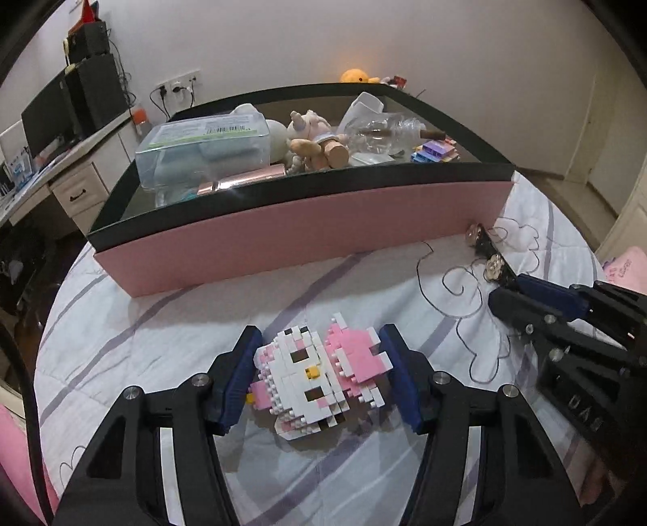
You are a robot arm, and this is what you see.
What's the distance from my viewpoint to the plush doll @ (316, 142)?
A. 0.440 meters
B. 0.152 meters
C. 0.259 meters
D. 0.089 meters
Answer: B
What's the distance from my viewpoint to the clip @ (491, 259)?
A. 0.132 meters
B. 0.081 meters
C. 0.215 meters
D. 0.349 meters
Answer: A
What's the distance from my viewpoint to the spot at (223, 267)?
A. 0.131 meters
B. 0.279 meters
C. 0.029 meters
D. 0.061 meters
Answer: A
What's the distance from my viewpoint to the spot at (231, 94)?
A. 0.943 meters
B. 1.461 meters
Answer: A
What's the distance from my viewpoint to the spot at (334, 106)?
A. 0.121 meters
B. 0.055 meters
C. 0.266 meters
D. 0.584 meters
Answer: C
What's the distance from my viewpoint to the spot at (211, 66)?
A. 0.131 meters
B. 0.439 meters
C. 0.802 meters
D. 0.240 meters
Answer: C
